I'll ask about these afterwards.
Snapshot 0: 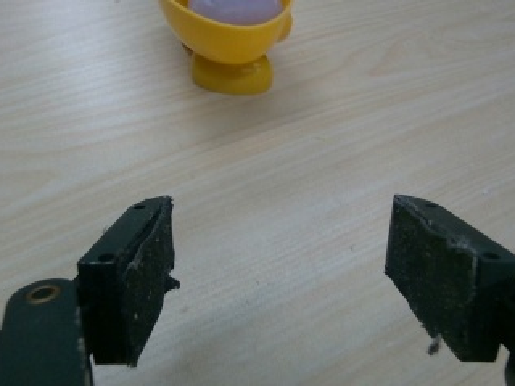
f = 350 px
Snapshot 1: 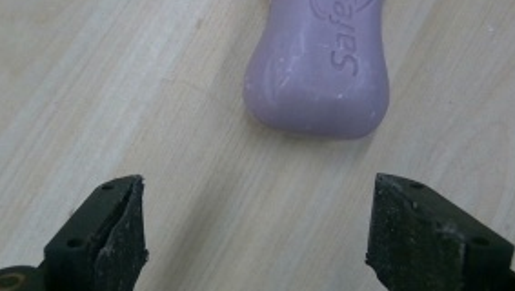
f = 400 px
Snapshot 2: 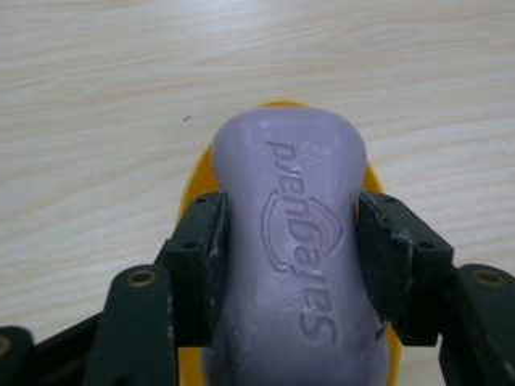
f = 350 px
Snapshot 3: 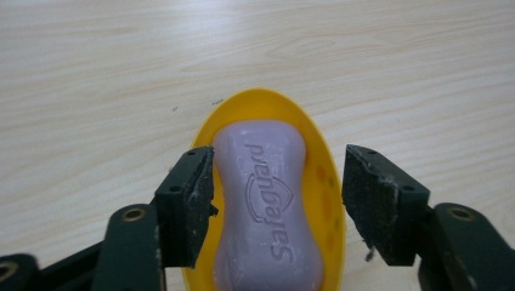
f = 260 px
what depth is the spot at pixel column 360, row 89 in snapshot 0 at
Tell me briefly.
It's 22.9 cm away.
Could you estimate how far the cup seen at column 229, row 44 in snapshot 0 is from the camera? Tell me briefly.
It's roughly 16.9 cm from the lens.
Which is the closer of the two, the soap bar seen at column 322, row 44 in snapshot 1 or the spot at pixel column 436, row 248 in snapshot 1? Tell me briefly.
I'd say the spot at pixel column 436, row 248 in snapshot 1.
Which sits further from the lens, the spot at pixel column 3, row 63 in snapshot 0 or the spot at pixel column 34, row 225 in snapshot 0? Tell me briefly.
Probably the spot at pixel column 3, row 63 in snapshot 0.
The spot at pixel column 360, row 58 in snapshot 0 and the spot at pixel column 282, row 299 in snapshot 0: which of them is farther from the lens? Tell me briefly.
The spot at pixel column 360, row 58 in snapshot 0 is deeper.
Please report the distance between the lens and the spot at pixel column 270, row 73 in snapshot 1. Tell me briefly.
Depth: 13.2 cm.
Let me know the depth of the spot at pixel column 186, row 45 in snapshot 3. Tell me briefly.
The camera is 23.1 cm from the spot at pixel column 186, row 45 in snapshot 3.
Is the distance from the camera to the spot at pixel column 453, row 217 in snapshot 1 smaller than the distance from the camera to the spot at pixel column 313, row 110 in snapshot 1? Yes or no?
yes
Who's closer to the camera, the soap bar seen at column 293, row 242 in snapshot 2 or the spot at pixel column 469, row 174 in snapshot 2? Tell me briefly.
I'd say the soap bar seen at column 293, row 242 in snapshot 2.
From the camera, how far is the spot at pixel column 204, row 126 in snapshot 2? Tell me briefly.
That's 19.6 cm.
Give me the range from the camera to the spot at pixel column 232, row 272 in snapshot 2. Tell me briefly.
Looks like 8.6 cm.
